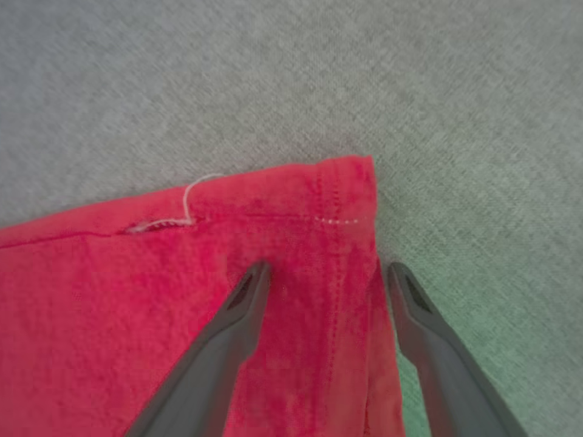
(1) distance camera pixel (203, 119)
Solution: Approximately 4.4in.
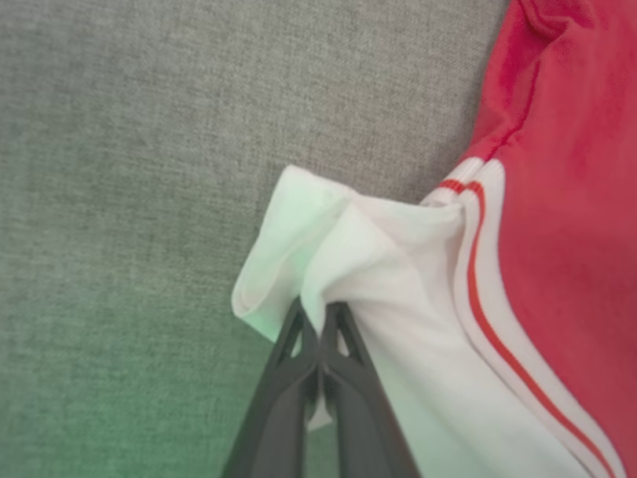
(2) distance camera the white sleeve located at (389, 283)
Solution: Approximately 3.7in.
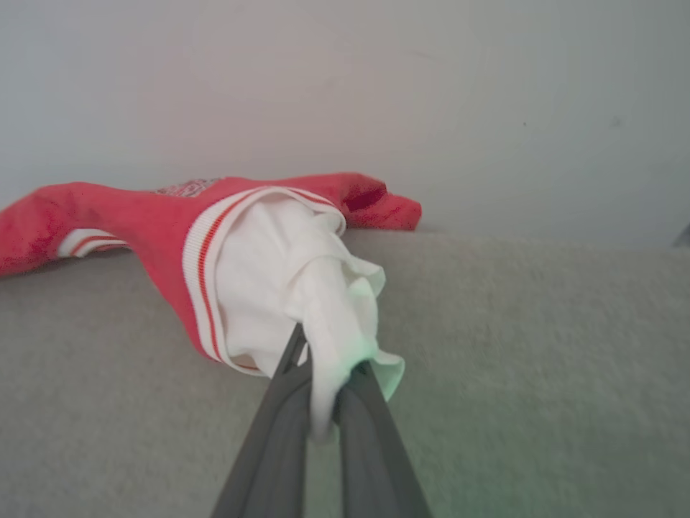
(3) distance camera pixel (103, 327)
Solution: Approximately 8.6in.
